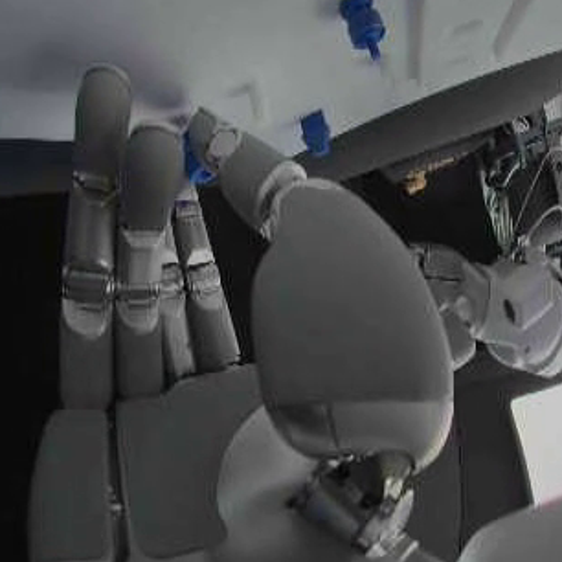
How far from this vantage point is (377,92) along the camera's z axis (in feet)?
0.505

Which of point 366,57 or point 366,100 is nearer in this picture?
point 366,57

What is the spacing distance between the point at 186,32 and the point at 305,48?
0.180ft

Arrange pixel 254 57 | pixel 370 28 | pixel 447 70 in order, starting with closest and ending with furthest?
pixel 370 28
pixel 254 57
pixel 447 70

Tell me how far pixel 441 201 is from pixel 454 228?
0.898ft

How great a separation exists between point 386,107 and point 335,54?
11.1 centimetres

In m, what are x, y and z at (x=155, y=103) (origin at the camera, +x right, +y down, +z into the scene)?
(-0.059, -0.067, 0.095)

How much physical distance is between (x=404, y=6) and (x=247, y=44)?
7.1cm

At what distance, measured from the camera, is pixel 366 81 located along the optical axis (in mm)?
134

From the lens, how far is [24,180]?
105 millimetres

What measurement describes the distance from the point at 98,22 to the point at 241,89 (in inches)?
3.02

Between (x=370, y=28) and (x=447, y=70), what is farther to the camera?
(x=447, y=70)

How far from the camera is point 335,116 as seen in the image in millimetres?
179

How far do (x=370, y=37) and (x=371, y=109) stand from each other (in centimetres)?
12.8

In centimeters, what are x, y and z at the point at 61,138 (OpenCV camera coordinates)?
(-11.1, -5.4, 8.4)

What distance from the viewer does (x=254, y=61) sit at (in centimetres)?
9.0

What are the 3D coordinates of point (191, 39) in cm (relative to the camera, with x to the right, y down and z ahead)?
(-3.0, -6.9, 6.6)

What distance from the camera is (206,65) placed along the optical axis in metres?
0.083

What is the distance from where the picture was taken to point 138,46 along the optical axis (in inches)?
2.33

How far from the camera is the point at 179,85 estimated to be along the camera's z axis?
89 millimetres

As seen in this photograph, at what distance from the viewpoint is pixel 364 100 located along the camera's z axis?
0.162 m

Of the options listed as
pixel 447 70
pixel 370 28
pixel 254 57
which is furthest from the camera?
pixel 447 70
